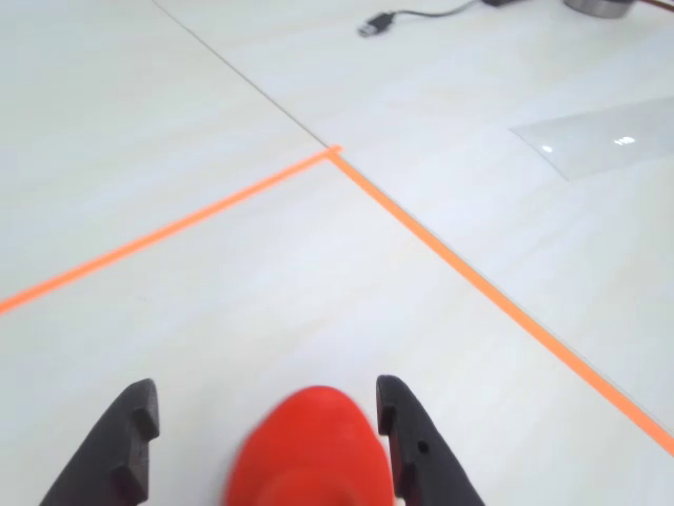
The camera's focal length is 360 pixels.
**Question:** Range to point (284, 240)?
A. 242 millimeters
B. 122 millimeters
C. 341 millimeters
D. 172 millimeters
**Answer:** A

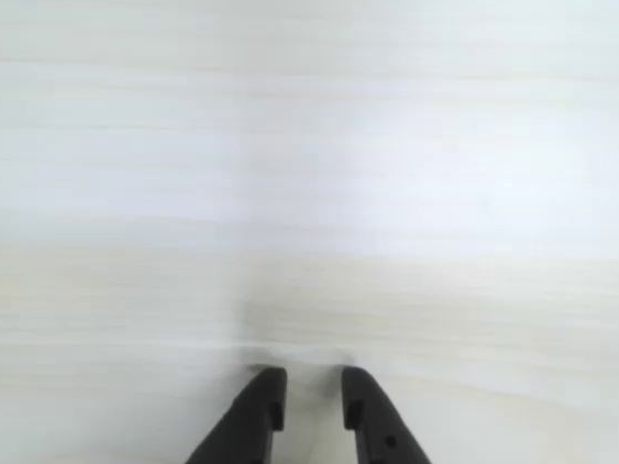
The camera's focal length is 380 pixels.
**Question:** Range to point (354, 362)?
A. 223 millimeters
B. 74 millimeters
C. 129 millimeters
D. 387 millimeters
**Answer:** C

